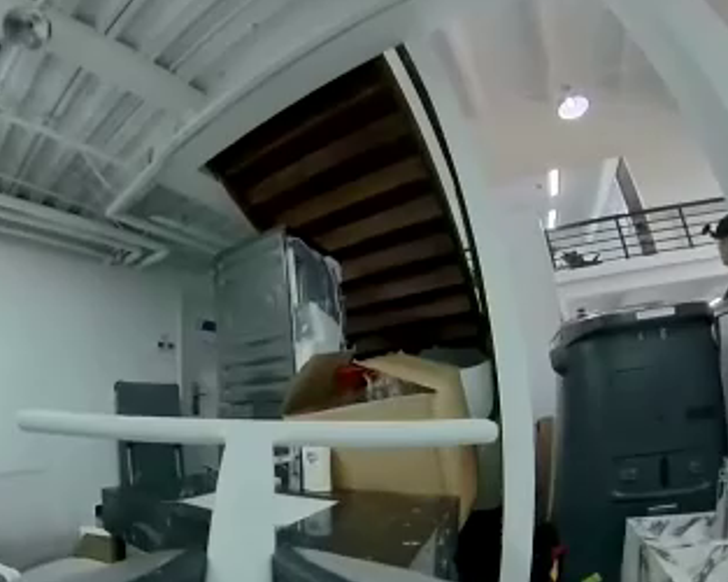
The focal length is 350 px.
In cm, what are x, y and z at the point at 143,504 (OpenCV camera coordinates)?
(-57.9, 57.8, 70.4)

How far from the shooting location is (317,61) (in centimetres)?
158.9

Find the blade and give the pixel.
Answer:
(259, 427)

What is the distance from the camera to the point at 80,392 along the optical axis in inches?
77.56

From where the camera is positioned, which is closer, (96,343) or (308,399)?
(308,399)

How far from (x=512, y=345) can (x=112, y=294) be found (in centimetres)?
291.8

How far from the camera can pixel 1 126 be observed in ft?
4.460

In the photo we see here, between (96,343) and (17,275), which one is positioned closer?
(17,275)

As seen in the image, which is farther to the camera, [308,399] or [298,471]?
[308,399]

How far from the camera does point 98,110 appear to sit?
1.638 m

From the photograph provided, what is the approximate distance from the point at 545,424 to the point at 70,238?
11.098 feet

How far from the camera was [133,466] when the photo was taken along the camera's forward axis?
1989 mm

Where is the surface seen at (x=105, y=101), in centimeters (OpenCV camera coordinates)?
(-134.8, -119.5, 161.0)

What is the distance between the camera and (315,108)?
6.554 ft

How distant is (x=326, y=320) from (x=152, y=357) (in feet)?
6.473

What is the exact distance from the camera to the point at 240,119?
179.9 centimetres

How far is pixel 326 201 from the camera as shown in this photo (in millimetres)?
2396

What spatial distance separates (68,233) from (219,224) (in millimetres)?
1270
